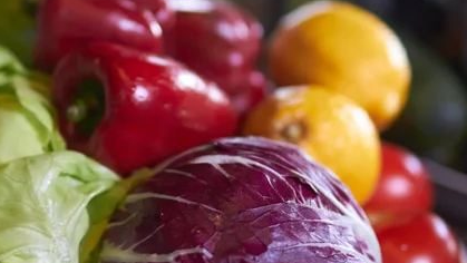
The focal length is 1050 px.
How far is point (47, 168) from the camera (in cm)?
46.2
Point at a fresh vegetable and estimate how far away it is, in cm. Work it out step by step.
Position in the image: (135, 107)
Edges: (52, 91), (235, 123)
Span in pixels = √((235 - 52)² + (123 - 91)²) = 186 px
Actual span ≈ 8.9 cm
Distance from the camera = focal length × actual span / span in pixels = 1050 × 8.9 / 186 = 50.2 cm
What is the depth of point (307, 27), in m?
0.611
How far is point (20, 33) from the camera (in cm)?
60.5
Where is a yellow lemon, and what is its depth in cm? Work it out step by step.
Position in the image: (342, 57)
Edges: (279, 26), (408, 88)
Span in pixels = √((408 - 279)² + (88 - 26)²) = 143 px
Actual span ≈ 8.2 cm
Distance from the camera = focal length × actual span / span in pixels = 1050 × 8.2 / 143 = 60.2 cm
